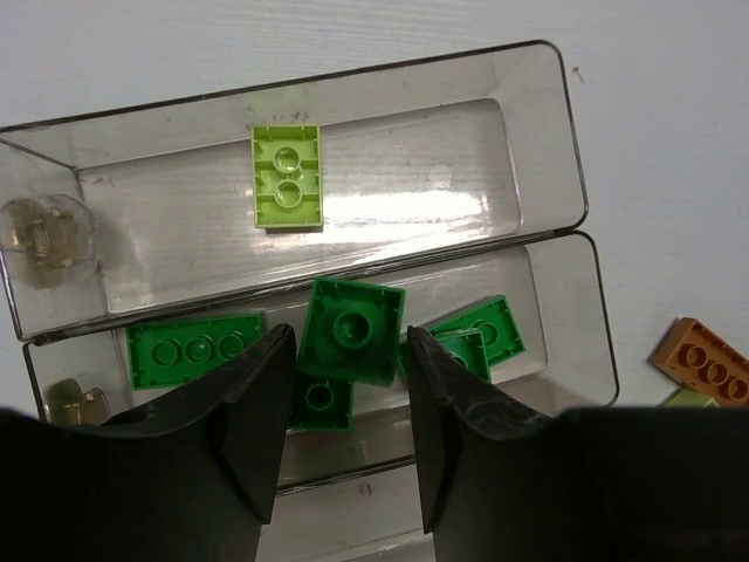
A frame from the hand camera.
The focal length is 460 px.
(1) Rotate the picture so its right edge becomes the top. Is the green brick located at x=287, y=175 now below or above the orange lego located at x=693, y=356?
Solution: Below.
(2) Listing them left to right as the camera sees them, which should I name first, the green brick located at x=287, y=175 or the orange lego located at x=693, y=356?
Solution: The green brick.
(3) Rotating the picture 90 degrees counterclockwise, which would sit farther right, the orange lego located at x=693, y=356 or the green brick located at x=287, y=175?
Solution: The orange lego.
